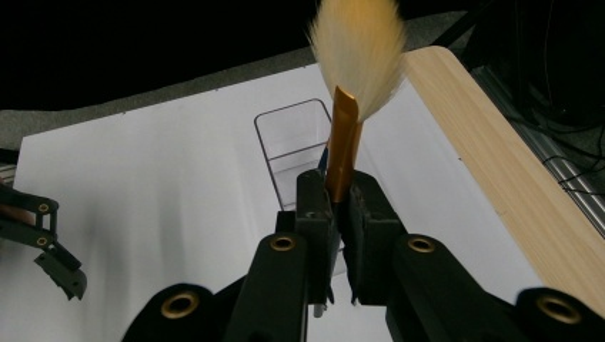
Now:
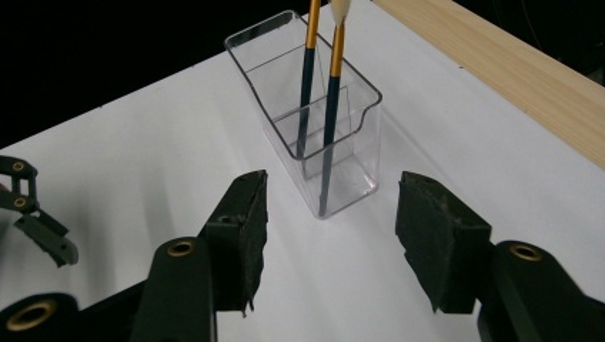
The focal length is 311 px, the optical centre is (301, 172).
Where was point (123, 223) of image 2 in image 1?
[135, 241]
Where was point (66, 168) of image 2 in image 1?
[85, 171]
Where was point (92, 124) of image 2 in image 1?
[113, 129]
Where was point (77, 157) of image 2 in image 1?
[97, 162]
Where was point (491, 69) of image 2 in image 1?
[486, 159]
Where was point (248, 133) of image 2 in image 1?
[259, 177]
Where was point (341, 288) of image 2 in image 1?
out of view
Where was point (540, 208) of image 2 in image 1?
hidden
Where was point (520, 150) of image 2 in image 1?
[486, 255]
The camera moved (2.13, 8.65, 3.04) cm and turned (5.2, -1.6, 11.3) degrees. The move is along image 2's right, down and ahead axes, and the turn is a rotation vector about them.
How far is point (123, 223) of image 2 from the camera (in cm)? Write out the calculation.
Match in image 1: (135, 241)
Lens distortion: small
Without the rotation = (135, 241) rotated by (-5.2, 1.6, -11.3) degrees = (161, 301)
Parallax in y = 301 - 223 = 78 px
Pixels from centre = 301 - 172 = 129 px
Depth = (focal length * move down - pixels from centre * move ahead) / parallax = (311 * 8.65 - 129 * 3.04) / 78 = (2690.15 - 392.16) / 78 = 2297.99 / 78 = 29.5 cm
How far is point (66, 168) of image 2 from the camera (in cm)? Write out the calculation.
Match in image 1: (85, 171)
Lens distortion: small
Without the rotation = (85, 171) rotated by (-5.2, 1.6, -11.3) degrees = (102, 240)
Parallax in y = 240 - 168 = 72 px
Pixels from centre = 240 - 172 = 68 px
Depth = (focal length * move down - pixels from centre * move ahead) / parallax = (311 * 8.65 - 68 * 3.04) / 72 = (2690.15 - 206.72) / 72 = 2483.43 / 72 = 34.5 cm
